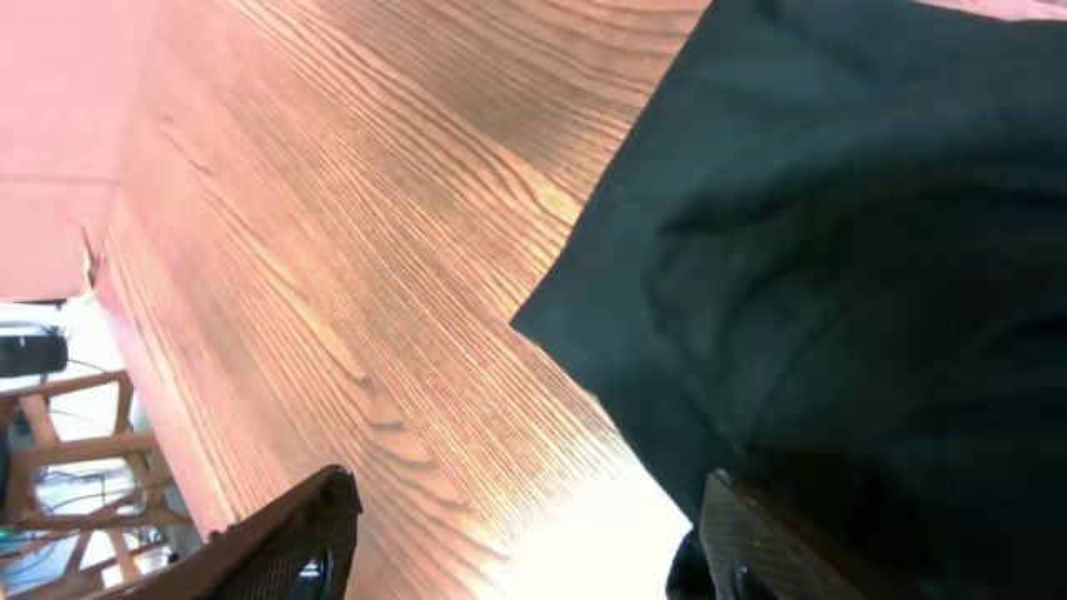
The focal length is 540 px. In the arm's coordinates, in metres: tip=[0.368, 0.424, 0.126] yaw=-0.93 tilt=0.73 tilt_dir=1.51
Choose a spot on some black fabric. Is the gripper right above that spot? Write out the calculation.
Black fabric: pixel (797, 302)
Where the gripper would land: (709, 406)
Offset right in the image: about 0.027 m
Offset up in the image: about 0.035 m
Image right, in the arm's axes = (cos(yaw), sin(yaw)) = (cos(-0.93), sin(-0.93)) = (0.598, -0.802)
Image up, in the arm's axes = (-sin(yaw), cos(yaw)) = (0.802, 0.598)
Move = offset right * image right + offset up * image up = 0.027 * (0.598, -0.802) + 0.035 * (0.802, 0.598) = (0.044, -0.001) m
Goal = tip + move = (0.368, 0.424) + (0.044, -0.001) = (0.412, 0.423) m
Distance to move = sqrt(0.044^2 + (-0.001)^2) = 0.044 m
Lined up (within 0.02 m)? 0.044 >= 0.02, so no
